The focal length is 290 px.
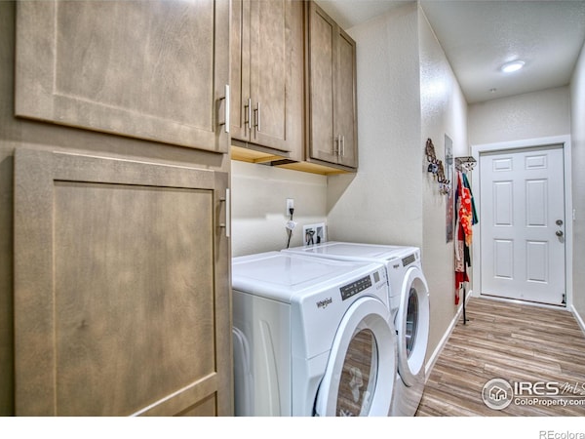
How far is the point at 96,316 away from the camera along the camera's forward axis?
578 millimetres

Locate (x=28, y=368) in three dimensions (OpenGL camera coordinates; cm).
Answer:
(-45, -25, -49)

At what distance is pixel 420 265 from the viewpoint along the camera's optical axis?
1838mm

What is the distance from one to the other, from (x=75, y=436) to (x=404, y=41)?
2474 mm

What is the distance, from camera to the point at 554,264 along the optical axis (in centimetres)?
344

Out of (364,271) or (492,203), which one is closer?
(364,271)

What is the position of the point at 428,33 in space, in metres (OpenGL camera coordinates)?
(1.02, 1.39, -2.19)

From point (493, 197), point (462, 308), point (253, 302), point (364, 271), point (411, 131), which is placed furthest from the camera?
point (493, 197)

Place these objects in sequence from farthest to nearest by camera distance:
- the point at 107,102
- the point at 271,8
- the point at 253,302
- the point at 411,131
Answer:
the point at 411,131 > the point at 271,8 > the point at 253,302 > the point at 107,102

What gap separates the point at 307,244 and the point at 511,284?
3.17 m

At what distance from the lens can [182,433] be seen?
0.70 metres

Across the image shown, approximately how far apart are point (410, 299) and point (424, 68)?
61.8 inches

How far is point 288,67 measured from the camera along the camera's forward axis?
1.53 metres

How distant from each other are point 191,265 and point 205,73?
51 centimetres

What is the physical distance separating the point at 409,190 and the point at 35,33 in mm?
1931

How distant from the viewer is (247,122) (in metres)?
1.29

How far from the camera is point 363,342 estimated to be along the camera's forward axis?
3.82ft

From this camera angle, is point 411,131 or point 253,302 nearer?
point 253,302

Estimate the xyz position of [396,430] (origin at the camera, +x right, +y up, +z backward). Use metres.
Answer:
(0.29, -0.58, -0.81)

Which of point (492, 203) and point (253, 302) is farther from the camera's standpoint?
point (492, 203)

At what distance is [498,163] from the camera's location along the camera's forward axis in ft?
12.3

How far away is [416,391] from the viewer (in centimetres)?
163

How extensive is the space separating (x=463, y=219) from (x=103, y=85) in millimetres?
3140
